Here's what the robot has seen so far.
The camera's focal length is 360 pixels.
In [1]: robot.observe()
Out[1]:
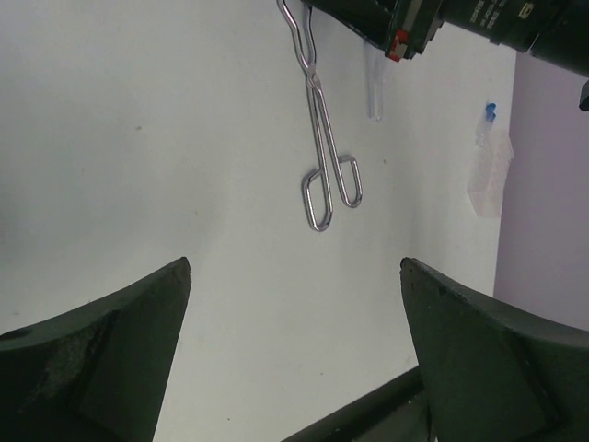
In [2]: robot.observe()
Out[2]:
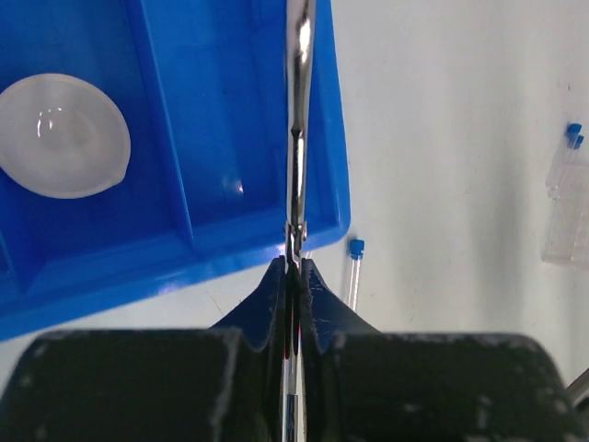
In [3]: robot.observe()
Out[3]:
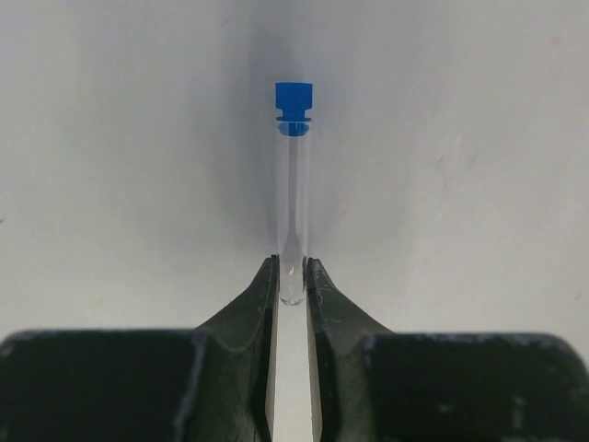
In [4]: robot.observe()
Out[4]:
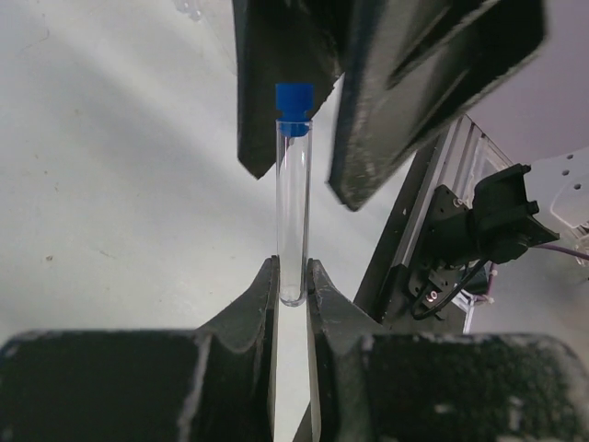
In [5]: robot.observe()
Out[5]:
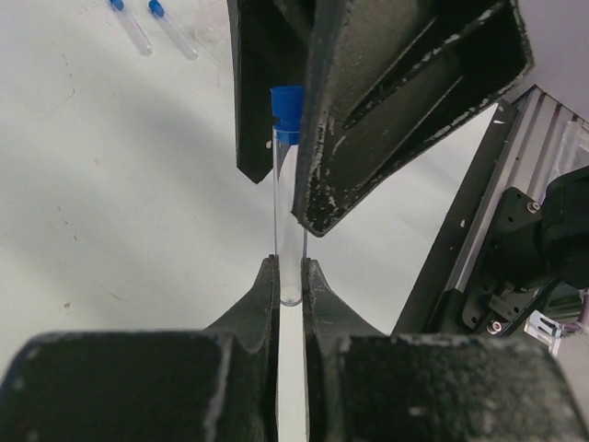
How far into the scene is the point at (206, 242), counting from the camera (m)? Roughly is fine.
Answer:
0.33m.
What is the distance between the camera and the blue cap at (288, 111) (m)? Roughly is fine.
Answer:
0.11m.
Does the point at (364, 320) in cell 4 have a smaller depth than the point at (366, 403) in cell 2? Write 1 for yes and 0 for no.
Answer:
0
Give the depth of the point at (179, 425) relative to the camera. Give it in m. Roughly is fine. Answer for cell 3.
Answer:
0.03m.
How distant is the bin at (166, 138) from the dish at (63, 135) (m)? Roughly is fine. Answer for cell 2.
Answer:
0.05m.
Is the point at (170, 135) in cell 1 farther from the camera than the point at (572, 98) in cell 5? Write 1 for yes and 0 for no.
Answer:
0
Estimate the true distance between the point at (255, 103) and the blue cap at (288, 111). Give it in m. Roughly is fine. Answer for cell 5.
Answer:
0.05m.
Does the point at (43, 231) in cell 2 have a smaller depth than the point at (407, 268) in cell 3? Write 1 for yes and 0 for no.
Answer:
0
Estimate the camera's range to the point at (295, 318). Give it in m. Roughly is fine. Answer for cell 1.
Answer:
0.29m.
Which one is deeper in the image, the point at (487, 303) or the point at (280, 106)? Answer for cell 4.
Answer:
The point at (487, 303).
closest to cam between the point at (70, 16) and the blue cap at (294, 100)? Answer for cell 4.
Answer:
The blue cap at (294, 100).
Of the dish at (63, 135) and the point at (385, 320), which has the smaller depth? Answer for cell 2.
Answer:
The dish at (63, 135).
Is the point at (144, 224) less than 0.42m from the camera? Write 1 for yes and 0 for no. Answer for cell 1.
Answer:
1
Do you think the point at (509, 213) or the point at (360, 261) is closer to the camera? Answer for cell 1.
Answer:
The point at (360, 261).
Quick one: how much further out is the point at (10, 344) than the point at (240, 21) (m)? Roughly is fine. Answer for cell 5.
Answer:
0.13m.
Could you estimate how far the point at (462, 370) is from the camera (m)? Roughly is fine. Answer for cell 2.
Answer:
0.03m.
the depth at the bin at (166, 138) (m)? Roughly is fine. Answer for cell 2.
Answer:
0.20m.
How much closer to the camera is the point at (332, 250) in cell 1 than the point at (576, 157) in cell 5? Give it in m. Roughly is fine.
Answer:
0.19m.
